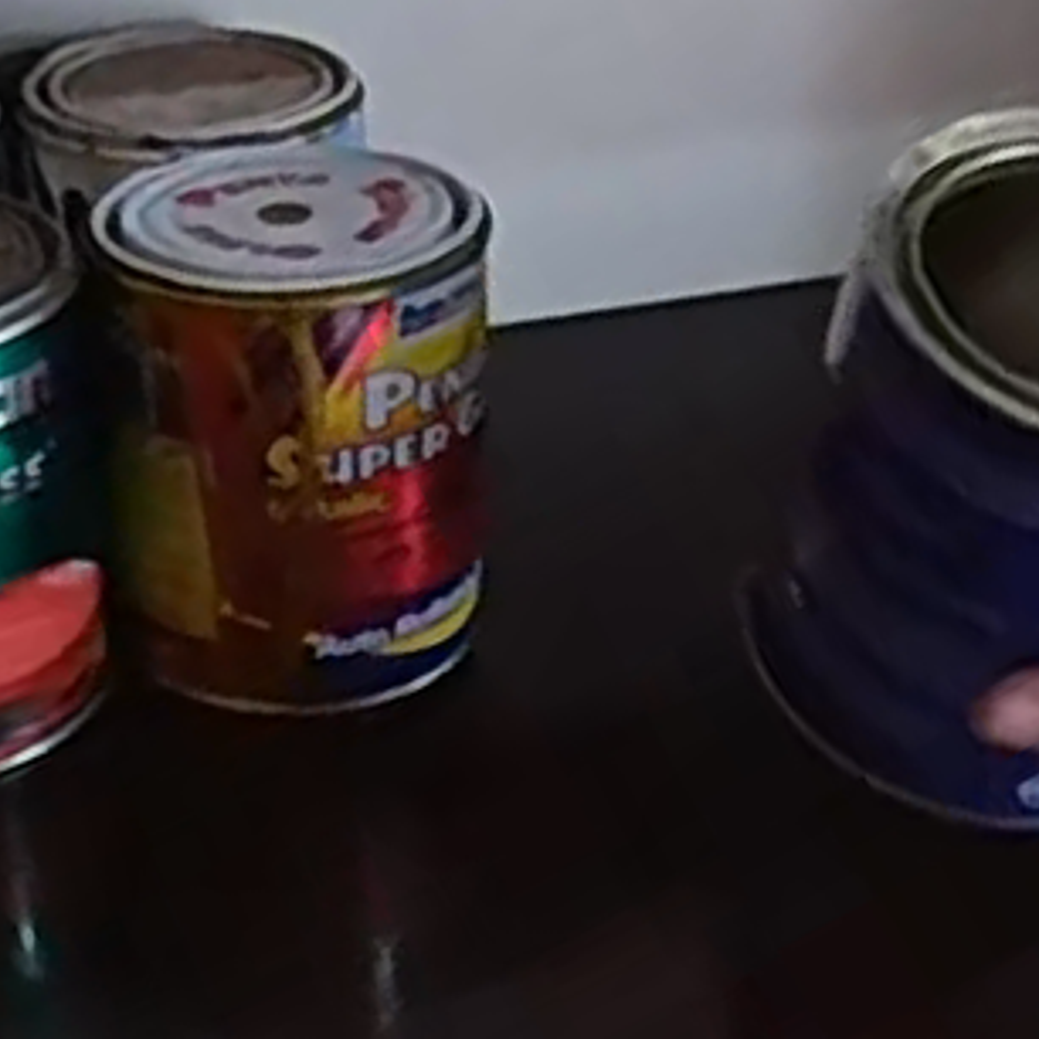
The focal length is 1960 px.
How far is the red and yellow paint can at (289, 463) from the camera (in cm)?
55.8
